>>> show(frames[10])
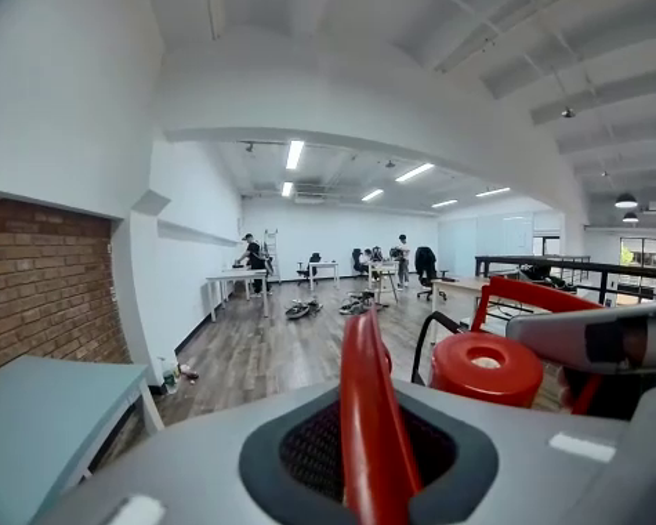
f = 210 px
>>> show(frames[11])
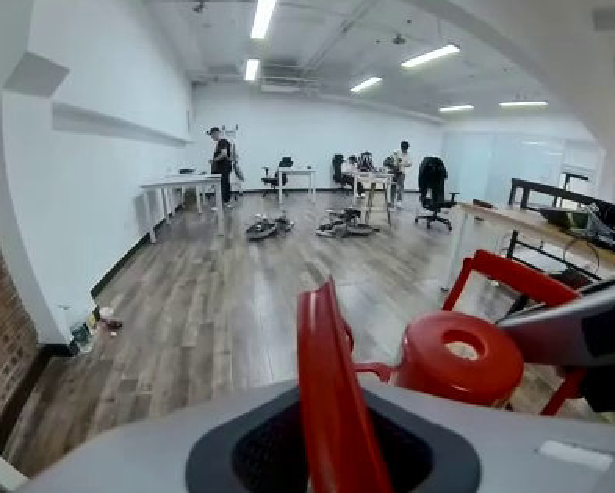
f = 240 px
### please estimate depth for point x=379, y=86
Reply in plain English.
The estimated depth of point x=379, y=86 from the camera is 5.82 m.

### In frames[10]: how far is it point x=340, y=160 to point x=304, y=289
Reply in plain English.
Measured point to point, point x=340, y=160 and point x=304, y=289 are 3.55 m apart.

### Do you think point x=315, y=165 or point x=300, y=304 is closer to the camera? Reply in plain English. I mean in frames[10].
Looking at point x=315, y=165 and point x=300, y=304, the camera sits closer to point x=300, y=304.

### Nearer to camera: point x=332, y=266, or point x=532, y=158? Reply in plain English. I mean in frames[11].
Between point x=332, y=266 and point x=532, y=158, the one more in the foreground is point x=332, y=266.

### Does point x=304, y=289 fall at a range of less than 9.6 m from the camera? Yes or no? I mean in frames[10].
Yes.

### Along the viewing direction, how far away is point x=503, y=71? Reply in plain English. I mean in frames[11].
The camera's distance to point x=503, y=71 comes out to 3.59 m.

